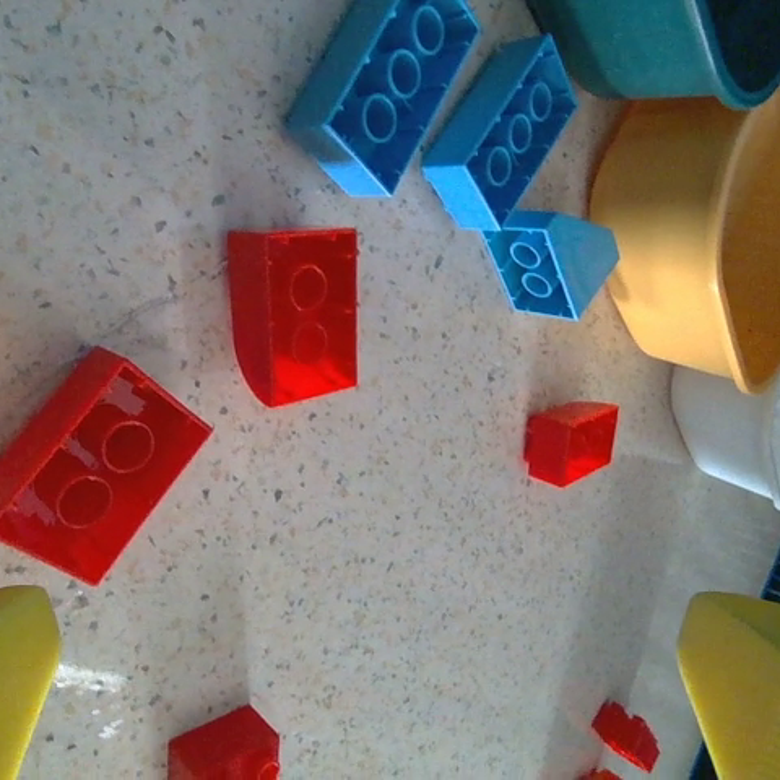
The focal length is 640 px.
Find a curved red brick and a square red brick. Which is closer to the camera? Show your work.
Curved red brick: at (298, 314), depth ~ 17.6 cm
Square red brick: at (86, 463), depth ~ 14.7 cm
Compare the depths: 14.7 < 17.6
Closer: square red brick
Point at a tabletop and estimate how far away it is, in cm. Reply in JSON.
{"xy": [374, 553], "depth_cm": 25.3}
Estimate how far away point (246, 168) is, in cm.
17.9
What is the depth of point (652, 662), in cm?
51.5
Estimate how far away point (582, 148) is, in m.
0.287
